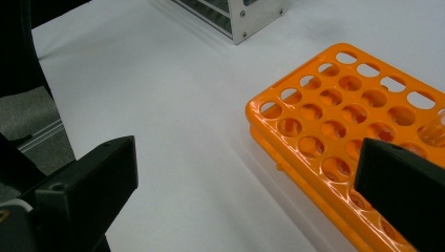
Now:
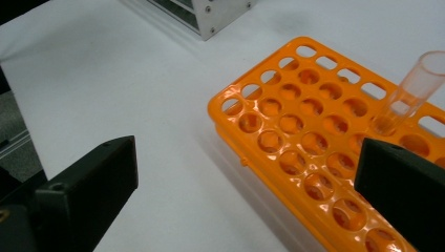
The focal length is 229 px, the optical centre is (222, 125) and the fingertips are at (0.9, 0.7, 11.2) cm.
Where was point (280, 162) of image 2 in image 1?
[322, 168]
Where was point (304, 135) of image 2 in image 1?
[347, 143]
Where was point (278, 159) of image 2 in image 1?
[320, 165]
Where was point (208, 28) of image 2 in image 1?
[240, 33]
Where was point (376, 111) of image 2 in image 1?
[424, 121]
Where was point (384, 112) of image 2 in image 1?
[433, 123]
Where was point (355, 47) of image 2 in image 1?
[393, 56]
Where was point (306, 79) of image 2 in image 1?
[347, 86]
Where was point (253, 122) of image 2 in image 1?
[289, 127]
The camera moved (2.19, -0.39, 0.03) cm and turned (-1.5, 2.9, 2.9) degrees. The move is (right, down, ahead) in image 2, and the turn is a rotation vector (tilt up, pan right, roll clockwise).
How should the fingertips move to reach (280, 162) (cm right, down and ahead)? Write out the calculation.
In image 1: (322, 168)
Lens distortion: small
With the camera's turn undone = (322, 168) rotated by (1.5, -2.9, -2.9) degrees = (310, 156)
Parallax in x = 310 - 280 = 30 px
Pixels from centre = 310 - 222 = 88 px
Depth = (focal length * move right - pixels from centre * move ahead) / parallax = (229 * 2.19 - 88 * 0.03) / 30 = (501.51 - 2.64) / 30 = 498.87 / 30 = 16.6 cm
Right of the camera = (x - centre x) * depth / focal length = (280 - 222) * 16.6 / 229 = 4.2 cm
Down from the camera = (y - centre y) * depth / focal length = (162 - 125) * 16.6 / 229 = 2.7 cm
Offset = (right, down, depth) - fingertips = (4.2, 2.7, 16.6) - (0.9, 0.7, 11.2) = (3.3, 2.0, 5.4) cm
Between the fingers? no
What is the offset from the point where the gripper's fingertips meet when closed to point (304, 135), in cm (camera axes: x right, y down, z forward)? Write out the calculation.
In image 1: (347, 143)
Lens distortion: small
With the camera's turn undone = (347, 143) rotated by (1.5, -2.9, -2.9) degrees = (333, 131)
Parallax in x = 333 - 304 = 29 px
Pixels from centre = 333 - 222 = 111 px
Depth = (focal length * move right - pixels from centre * move ahead) / parallax = (229 * 2.19 - 111 * 0.03) / 29 = (501.51 - 3.33) / 29 = 498.18 / 29 = 17.2 cm
Right of the camera = (x - centre x) * depth / focal length = (304 - 222) * 17.2 / 229 = 6.2 cm
Down from the camera = (y - centre y) * depth / focal length = (135 - 125) * 17.2 / 229 = 0.8 cm
Offset = (right, down, depth) - fingertips = (6.2, 0.8, 17.2) - (0.9, 0.7, 11.2) = (5.3, 0.1, 6.0) cm
Between the fingers? no
